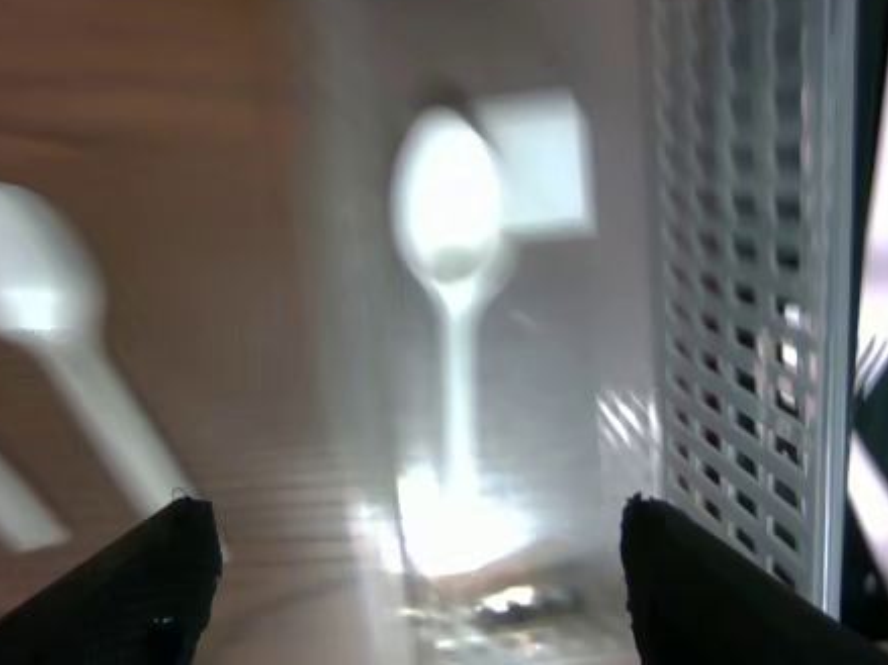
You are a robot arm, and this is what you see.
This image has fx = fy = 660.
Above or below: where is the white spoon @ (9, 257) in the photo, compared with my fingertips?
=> In the photo, the white spoon @ (9, 257) is above the fingertips.
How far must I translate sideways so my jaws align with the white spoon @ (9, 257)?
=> About 14.6 cm to the left.
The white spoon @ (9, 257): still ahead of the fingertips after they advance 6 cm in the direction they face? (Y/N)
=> Y
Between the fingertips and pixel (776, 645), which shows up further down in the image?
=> In the image, pixel (776, 645) appears further down.
